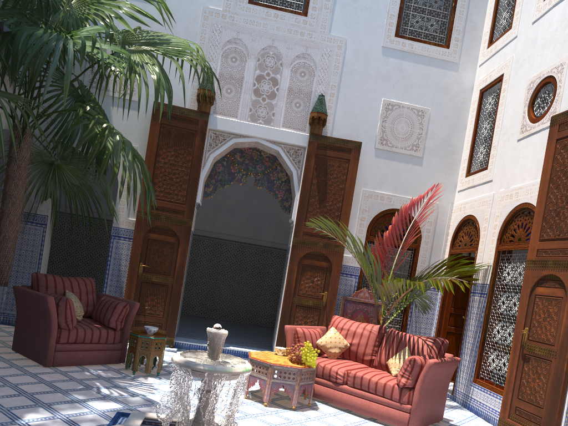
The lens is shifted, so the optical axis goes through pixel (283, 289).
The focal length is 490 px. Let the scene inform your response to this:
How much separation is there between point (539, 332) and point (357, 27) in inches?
149

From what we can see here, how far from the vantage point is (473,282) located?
15.8 feet

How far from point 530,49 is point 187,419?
4.46m

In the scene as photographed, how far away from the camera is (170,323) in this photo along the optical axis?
5.15 metres

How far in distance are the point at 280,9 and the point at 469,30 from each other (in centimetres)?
214

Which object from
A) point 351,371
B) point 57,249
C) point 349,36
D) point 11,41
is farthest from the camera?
point 57,249

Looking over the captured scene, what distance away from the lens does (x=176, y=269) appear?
513 centimetres

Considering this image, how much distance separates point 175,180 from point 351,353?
2.56 metres

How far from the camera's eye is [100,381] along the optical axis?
3.52 m

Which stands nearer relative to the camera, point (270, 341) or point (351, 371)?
point (351, 371)

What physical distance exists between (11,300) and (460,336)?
15.8 feet

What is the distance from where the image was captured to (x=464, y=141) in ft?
18.1

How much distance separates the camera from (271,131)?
5.24 m

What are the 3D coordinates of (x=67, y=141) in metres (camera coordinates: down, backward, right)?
(-1.51, -4.95, -2.20)

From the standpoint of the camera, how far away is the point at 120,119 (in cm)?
507

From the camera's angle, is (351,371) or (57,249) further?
(57,249)

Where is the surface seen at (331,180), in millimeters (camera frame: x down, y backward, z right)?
(-1181, -5255, 513)

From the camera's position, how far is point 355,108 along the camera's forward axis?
535 centimetres

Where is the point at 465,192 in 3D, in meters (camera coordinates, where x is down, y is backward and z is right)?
(-1.06, -5.30, 1.98)

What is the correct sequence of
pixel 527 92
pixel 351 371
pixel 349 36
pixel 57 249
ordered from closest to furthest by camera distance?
pixel 351 371 < pixel 527 92 < pixel 349 36 < pixel 57 249

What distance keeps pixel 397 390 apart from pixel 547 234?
163 centimetres

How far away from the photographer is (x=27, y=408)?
8.93 ft

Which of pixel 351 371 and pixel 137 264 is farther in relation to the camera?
pixel 137 264
